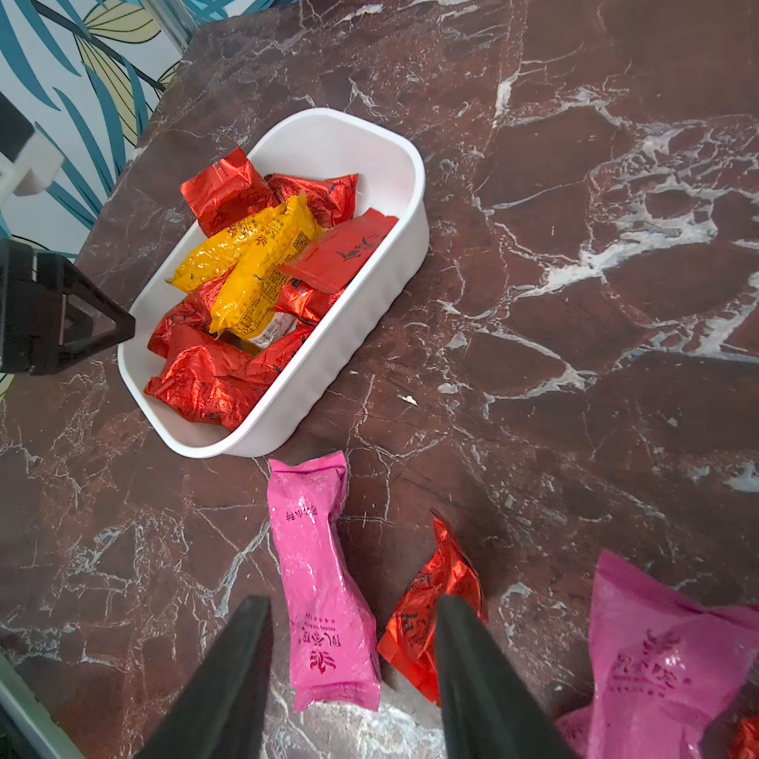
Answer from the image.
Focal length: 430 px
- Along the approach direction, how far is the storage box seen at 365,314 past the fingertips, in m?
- 0.219 metres.
